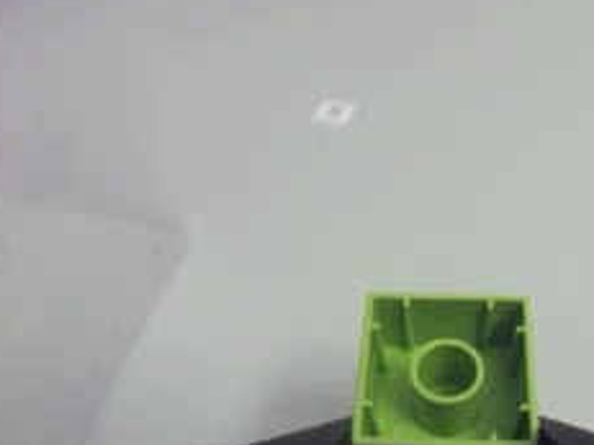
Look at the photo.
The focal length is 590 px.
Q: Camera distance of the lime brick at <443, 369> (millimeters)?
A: 104 millimeters
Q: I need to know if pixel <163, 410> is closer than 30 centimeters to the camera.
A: yes
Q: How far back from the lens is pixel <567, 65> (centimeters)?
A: 28.3 centimeters
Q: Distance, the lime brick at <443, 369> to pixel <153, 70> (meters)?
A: 0.290 meters
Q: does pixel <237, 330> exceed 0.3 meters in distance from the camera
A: no
